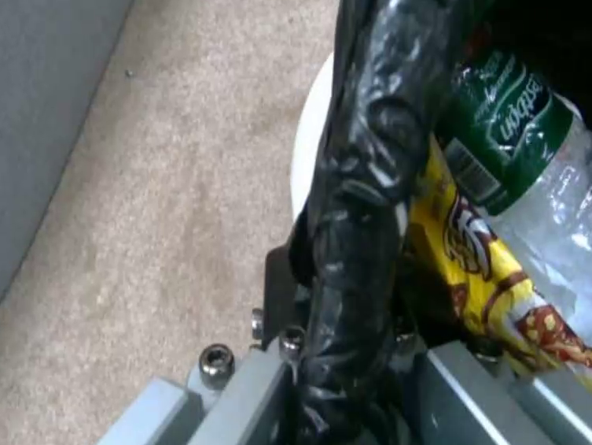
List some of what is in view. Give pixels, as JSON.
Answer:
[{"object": "clear bottle", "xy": [562, 202]}, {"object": "yellow snack wrapper", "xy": [479, 273]}]

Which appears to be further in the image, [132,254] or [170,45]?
[170,45]

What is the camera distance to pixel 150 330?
0.38 metres

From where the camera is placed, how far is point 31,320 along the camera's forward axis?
0.39 m

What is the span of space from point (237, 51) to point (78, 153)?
22.2 centimetres

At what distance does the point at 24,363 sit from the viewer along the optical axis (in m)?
0.37

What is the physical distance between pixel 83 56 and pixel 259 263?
0.30 meters

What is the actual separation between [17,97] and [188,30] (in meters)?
0.22

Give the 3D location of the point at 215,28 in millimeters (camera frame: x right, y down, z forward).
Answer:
(-108, -194, 515)

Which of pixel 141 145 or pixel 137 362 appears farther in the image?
pixel 141 145

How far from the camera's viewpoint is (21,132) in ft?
1.25

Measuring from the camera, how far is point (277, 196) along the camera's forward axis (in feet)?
1.34

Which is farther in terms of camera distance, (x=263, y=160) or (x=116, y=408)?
(x=263, y=160)

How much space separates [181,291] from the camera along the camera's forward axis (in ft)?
1.27

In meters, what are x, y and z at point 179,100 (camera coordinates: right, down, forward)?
(-0.146, -0.114, 0.475)

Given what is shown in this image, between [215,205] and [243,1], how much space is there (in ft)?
0.79

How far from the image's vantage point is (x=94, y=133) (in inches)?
18.54

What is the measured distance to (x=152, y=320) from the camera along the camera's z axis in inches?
14.90
